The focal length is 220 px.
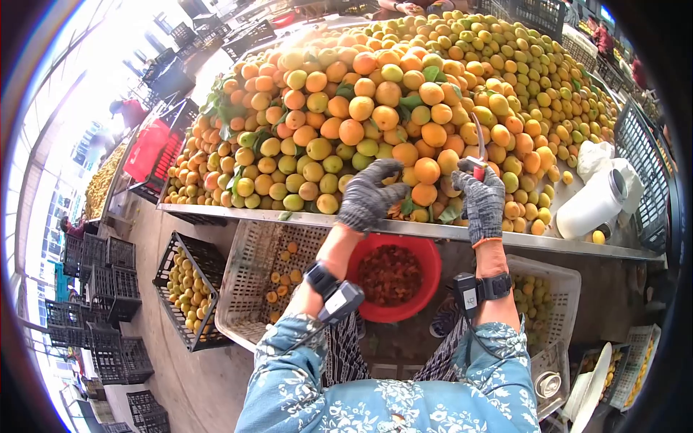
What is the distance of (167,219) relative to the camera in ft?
4.133

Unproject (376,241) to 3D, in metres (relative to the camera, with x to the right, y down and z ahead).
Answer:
(0.123, 0.044, 0.858)

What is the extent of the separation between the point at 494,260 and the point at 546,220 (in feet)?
0.948

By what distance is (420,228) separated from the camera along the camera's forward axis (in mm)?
532

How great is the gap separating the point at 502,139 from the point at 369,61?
322 mm

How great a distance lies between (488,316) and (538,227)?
0.286 meters

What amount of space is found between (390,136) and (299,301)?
13.79 inches

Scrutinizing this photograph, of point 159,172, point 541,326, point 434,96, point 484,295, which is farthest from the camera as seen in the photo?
point 159,172

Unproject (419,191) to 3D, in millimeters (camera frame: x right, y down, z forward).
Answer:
(143, -74, 406)

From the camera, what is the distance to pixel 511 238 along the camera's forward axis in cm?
35.9

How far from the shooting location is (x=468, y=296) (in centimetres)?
28.4

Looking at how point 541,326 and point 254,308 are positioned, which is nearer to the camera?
point 541,326

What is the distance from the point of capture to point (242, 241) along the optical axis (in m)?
0.741

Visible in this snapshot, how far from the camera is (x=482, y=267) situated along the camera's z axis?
0.287m

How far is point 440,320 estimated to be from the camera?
607 mm

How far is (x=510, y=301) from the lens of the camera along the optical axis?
9.92 inches

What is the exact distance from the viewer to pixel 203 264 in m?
0.814

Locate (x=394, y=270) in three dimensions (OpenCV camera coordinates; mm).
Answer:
(171, 140, 748)

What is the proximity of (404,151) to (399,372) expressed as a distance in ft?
2.498

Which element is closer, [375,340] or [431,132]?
[431,132]

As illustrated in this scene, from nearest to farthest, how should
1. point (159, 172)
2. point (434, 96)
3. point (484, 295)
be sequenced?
point (484, 295)
point (434, 96)
point (159, 172)

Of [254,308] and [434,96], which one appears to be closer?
[434,96]

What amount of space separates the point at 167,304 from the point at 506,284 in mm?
1201
